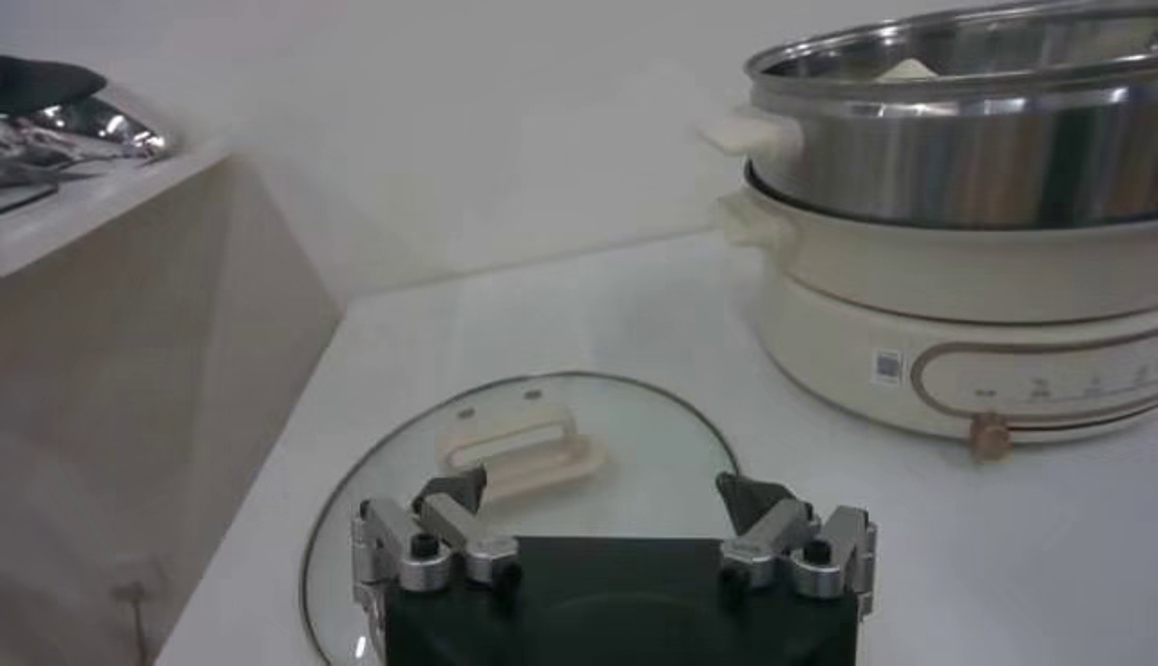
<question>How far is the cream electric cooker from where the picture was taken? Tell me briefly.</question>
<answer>The cream electric cooker has a depth from the camera of 29.6 cm.</answer>
